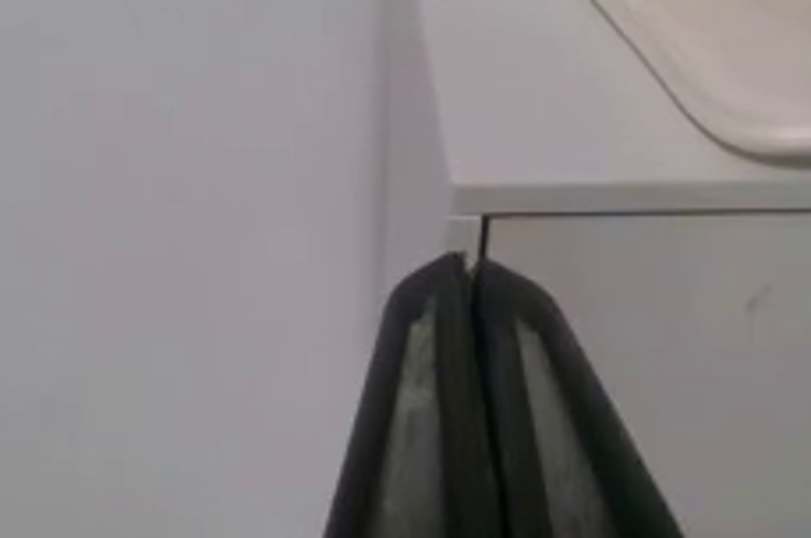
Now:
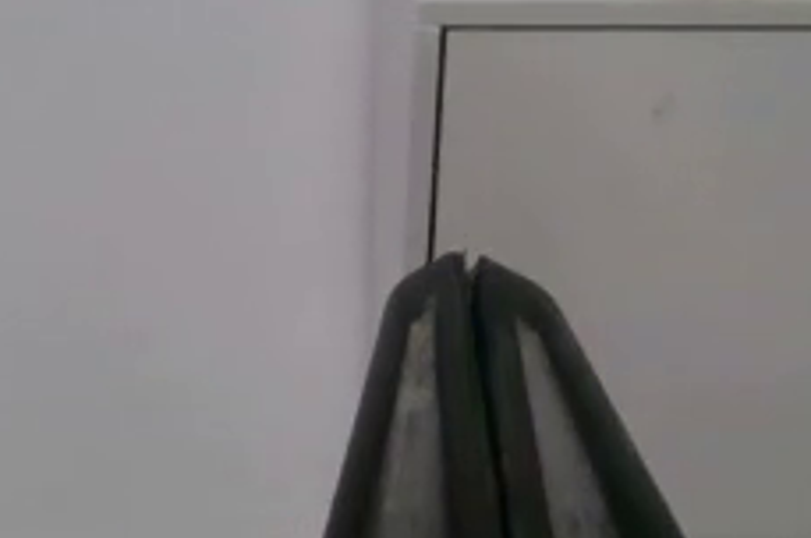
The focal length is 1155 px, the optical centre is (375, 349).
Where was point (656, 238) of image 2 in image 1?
[740, 445]
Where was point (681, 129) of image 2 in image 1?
[779, 325]
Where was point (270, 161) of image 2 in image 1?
[266, 267]
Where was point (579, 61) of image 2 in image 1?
[654, 253]
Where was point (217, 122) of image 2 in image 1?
[205, 226]
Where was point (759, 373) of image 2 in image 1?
out of view
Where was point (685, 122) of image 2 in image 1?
[784, 318]
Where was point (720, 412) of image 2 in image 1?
out of view
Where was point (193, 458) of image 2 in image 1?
out of view
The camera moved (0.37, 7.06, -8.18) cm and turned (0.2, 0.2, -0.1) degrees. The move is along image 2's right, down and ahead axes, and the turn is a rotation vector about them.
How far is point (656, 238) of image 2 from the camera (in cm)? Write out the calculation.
In image 1: (740, 445)
Lens distortion: small
Corrected for the turn = (740, 445) rotated by (-0.2, -0.2, 0.1) degrees = (736, 450)
Shift in y = 450 - 238 = 212 px
Pixels from centre = 450 - 349 = 101 px
Depth = (focal length * move down - pixels from centre * move ahead) / shift = (1155 * 7.06 - 101 * (-8.18)) / 212 = (8154.3 - (-826.18)) / 212 = 8980.48 / 212 = 42.4 cm
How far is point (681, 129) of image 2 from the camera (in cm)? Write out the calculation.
In image 1: (779, 325)
Lens distortion: small
Corrected for the turn = (779, 325) rotated by (-0.2, -0.2, 0.1) degrees = (774, 330)
Shift in y = 330 - 129 = 201 px
Pixels from centre = 330 - 349 = -19 px
Depth = (focal length * move down - pixels from centre * move ahead) / shift = (1155 * 7.06 - (-19) * (-8.18)) / 201 = (8154.3 - 155.42) / 201 = 7998.88 / 201 = 39.8 cm
